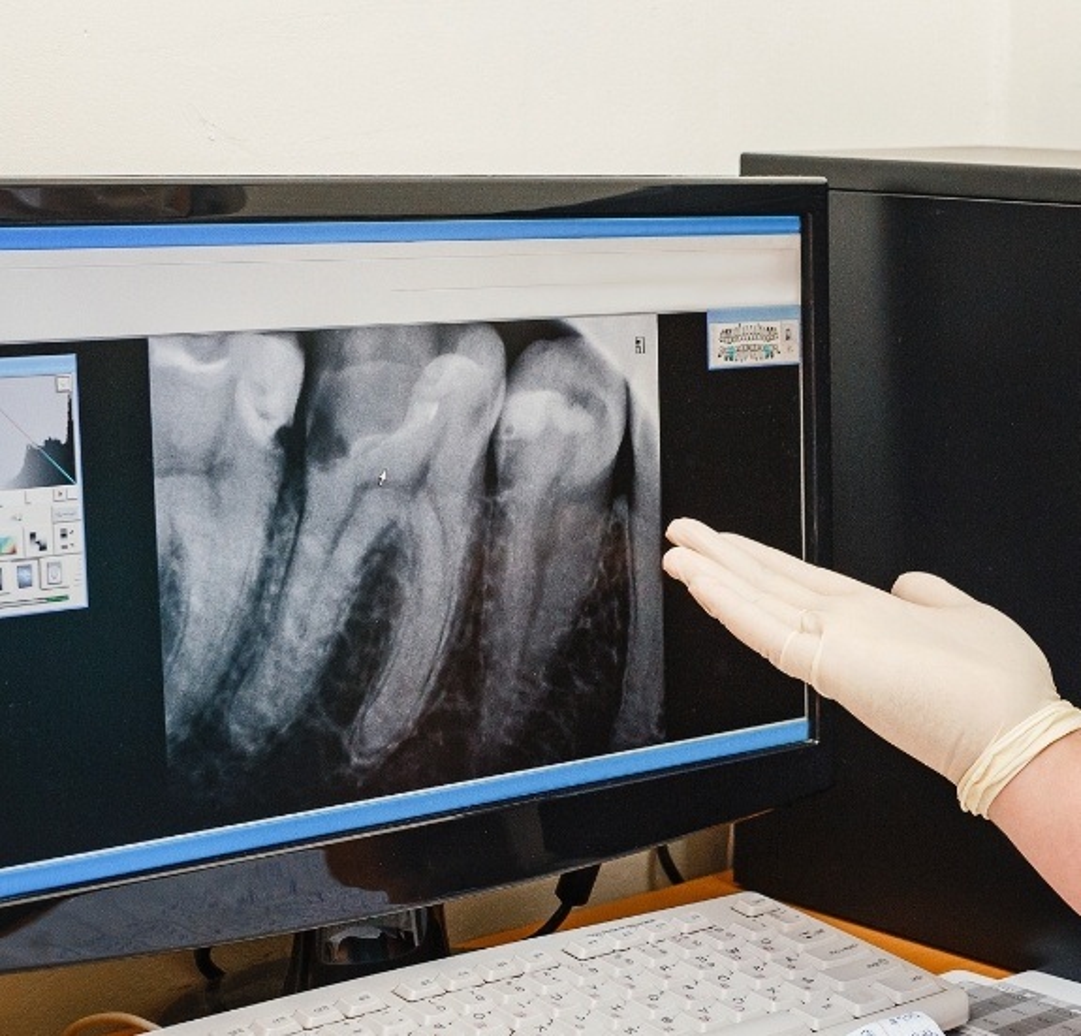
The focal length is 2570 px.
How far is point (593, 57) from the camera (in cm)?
129.4
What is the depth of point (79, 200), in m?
0.947
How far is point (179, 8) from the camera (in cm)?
113.5
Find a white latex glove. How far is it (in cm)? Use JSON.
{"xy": [878, 647], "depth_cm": 99.4}
